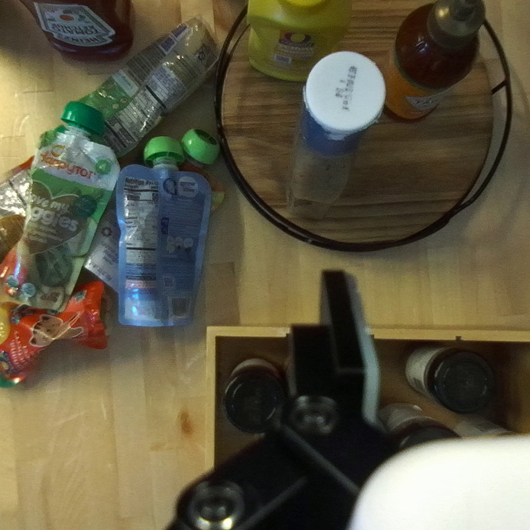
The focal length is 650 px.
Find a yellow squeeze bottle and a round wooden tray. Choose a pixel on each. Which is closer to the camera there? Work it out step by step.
Yellow squeeze bottle: pixel (301, 7), depth ≈ 40.7 cm
Round wooden tray: pixel (420, 157), depth ≈ 54.2 cm
Depths: 40.7 < 54.2
Answer: yellow squeeze bottle
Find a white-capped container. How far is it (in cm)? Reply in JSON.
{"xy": [346, 83], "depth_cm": 33.4}
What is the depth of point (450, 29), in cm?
39.2
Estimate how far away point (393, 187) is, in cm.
54.0
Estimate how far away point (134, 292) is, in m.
0.513
